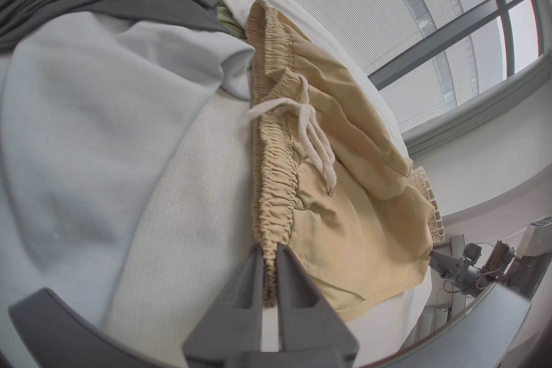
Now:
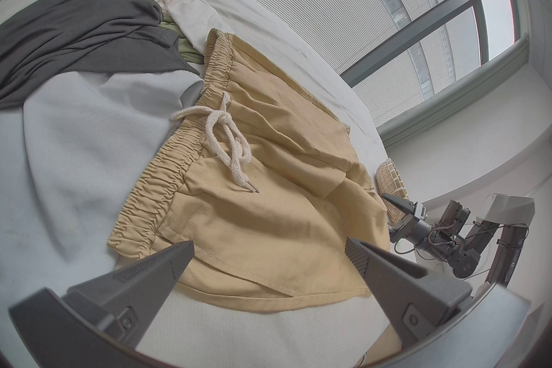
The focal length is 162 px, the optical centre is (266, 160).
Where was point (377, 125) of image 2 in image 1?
[401, 131]
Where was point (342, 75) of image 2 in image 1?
[369, 77]
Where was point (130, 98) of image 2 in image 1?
[156, 51]
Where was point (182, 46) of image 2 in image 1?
[221, 14]
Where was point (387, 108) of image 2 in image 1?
[411, 115]
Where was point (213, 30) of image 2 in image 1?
[257, 2]
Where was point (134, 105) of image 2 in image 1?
[161, 61]
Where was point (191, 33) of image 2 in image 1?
[232, 3]
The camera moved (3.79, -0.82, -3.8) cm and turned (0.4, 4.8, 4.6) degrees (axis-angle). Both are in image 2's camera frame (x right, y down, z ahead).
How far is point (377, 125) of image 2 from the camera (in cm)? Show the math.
Match in image 1: (401, 131)
Lens distortion: too large to triangulate
Depth ~ 156.6 cm
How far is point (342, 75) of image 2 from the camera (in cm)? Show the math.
Match in image 1: (369, 77)
Lens distortion: too large to triangulate
Depth ~ 125.6 cm
